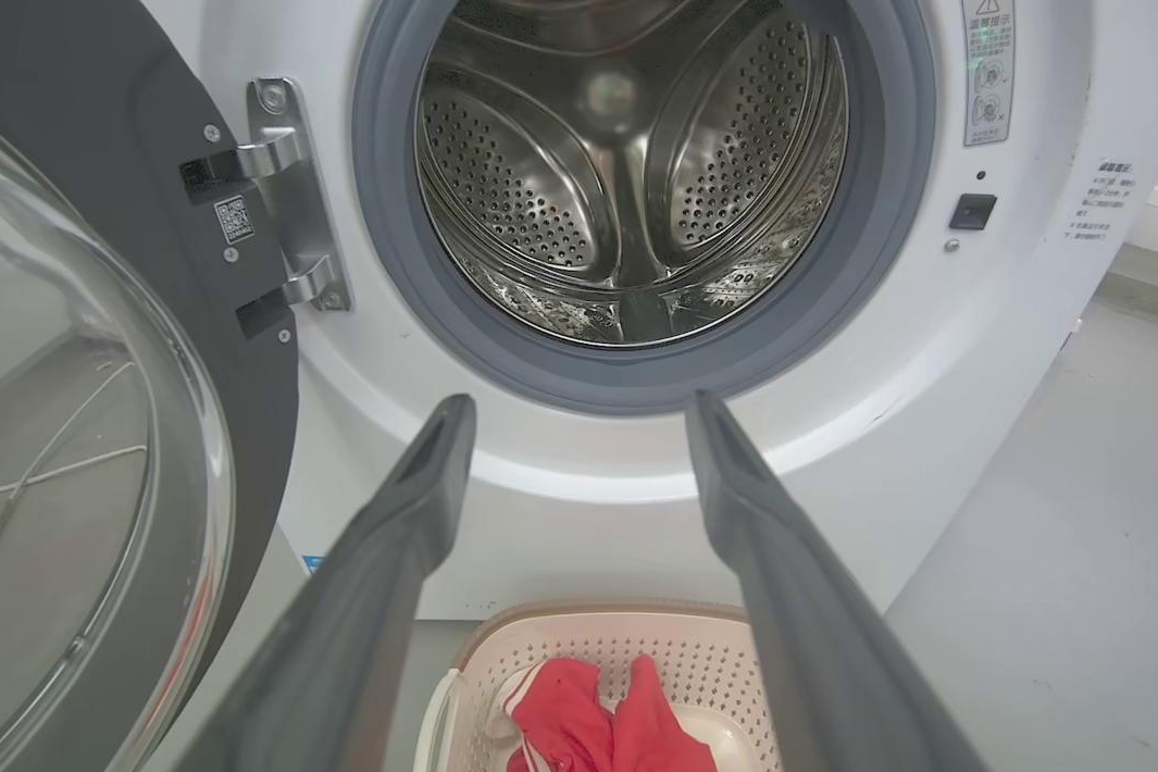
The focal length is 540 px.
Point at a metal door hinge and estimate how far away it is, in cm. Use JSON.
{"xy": [273, 159], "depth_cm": 28.9}
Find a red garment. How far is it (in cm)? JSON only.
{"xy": [587, 746], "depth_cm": 43.2}
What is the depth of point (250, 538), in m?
0.323
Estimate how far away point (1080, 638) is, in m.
0.610
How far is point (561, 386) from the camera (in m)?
0.419
